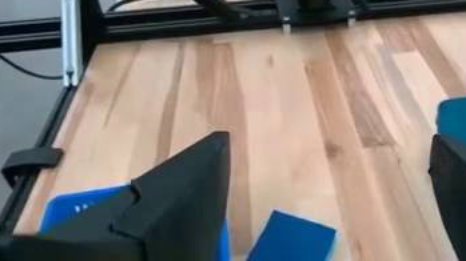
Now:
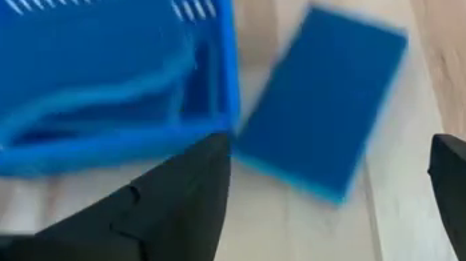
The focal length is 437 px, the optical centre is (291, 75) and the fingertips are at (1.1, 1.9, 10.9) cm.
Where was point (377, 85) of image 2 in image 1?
out of view
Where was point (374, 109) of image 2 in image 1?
out of view
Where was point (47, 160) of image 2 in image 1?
out of view
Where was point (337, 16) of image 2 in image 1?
[290, 216]
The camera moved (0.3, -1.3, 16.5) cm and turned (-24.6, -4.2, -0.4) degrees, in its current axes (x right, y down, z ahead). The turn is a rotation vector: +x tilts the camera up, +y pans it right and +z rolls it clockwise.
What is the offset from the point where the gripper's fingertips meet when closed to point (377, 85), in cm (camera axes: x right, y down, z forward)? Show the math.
In image 1: out of view, so can't triangulate
Depth by eye ≈ 24.3 cm
Right of the camera = (x − centre x) × depth ÷ focal length = (377 − 291) × 24.3 ÷ 437 = 4.8 cm
Down from the camera = (y − centre y) × depth ÷ focal length = (85 − 75) × 24.3 ÷ 437 = 0.6 cm
Offset = (right, down, depth) − fingertips = (4.8, 0.6, 24.3) − (1.1, 1.9, 10.9) = (3.7, -1.3, 13.4) cm
Between the fingers? no
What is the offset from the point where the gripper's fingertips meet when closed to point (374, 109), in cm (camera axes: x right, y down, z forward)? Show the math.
In image 1: out of view, so can't triangulate
Depth by eye ≈ 23.6 cm
Right of the camera = (x − centre x) × depth ÷ focal length = (374 − 291) × 23.6 ÷ 437 = 4.5 cm
Down from the camera = (y − centre y) × depth ÷ focal length = (109 − 75) × 23.6 ÷ 437 = 1.8 cm
Offset = (right, down, depth) − fingertips = (4.5, 1.8, 23.6) − (1.1, 1.9, 10.9) = (3.4, -0.1, 12.7) cm
Between the fingers? no
